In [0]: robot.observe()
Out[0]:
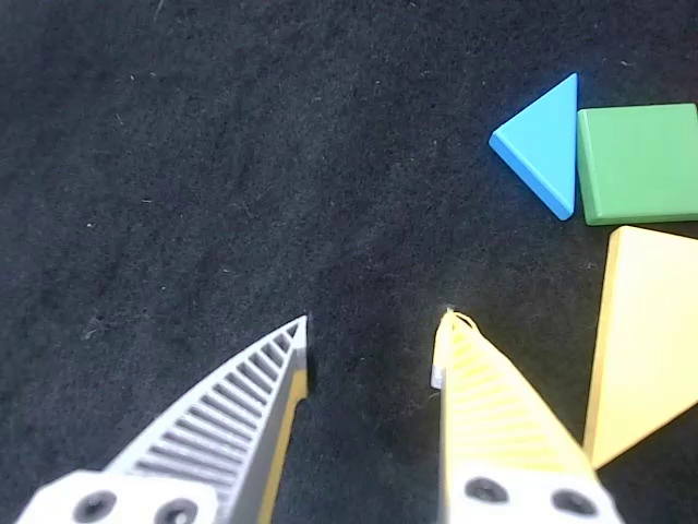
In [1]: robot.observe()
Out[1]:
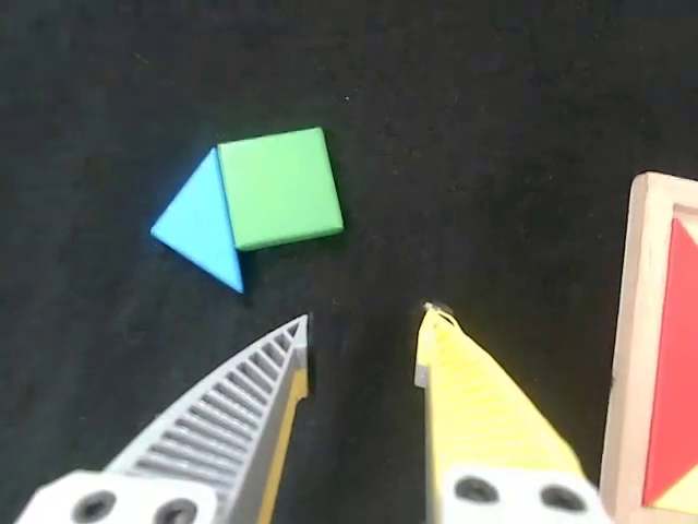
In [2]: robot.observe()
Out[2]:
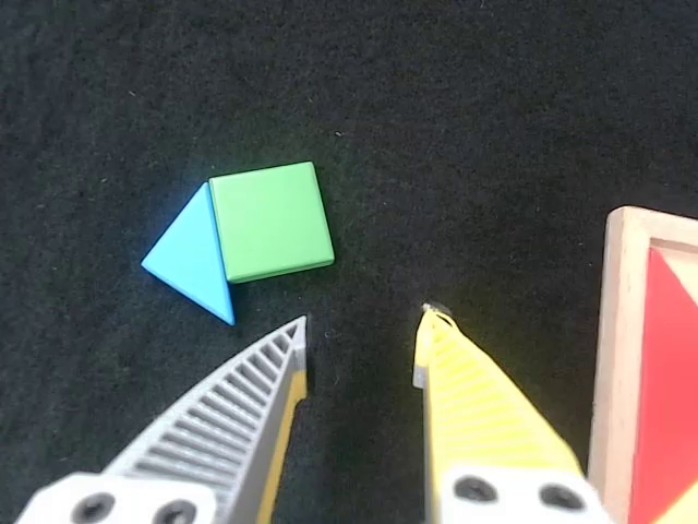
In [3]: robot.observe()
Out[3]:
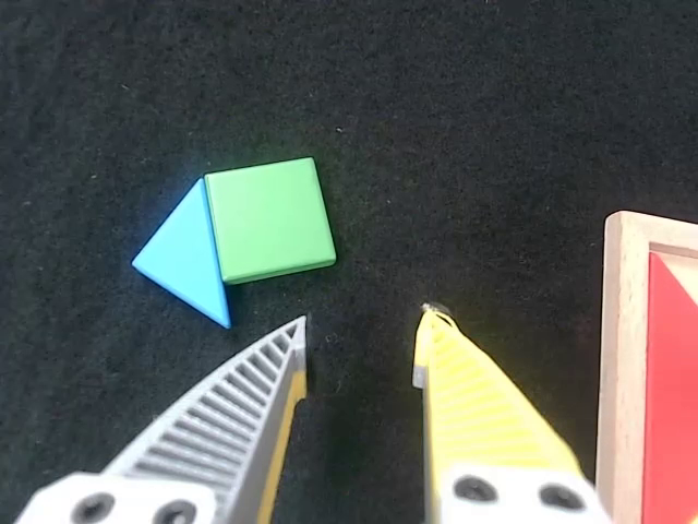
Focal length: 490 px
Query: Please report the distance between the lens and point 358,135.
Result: 17.3 centimeters
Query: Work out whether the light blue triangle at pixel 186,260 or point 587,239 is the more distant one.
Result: point 587,239
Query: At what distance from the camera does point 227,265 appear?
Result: 14.9 centimeters
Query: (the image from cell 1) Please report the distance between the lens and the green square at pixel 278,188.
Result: 16.1 centimeters
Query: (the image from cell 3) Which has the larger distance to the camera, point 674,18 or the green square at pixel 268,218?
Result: point 674,18
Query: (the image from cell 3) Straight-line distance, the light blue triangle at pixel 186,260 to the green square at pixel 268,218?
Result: 2.8 centimeters
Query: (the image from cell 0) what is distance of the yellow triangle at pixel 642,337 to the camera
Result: 13.5 centimeters
